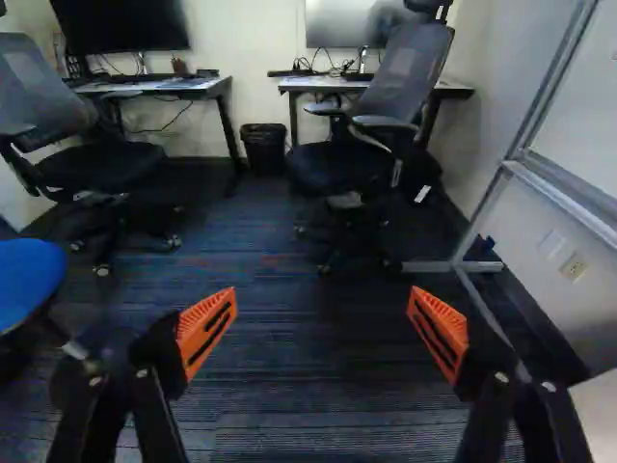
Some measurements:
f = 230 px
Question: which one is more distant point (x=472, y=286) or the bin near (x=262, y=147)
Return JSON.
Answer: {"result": "bin near (x=262, y=147)"}

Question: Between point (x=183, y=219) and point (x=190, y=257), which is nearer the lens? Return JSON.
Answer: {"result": "point (x=190, y=257)"}

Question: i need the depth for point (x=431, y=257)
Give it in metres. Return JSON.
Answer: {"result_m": 1.39}

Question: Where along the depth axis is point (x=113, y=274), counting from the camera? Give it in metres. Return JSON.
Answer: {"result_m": 1.25}

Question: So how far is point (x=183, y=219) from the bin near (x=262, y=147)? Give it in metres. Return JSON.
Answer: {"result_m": 0.87}

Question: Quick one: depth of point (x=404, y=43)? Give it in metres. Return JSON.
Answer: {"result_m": 0.94}

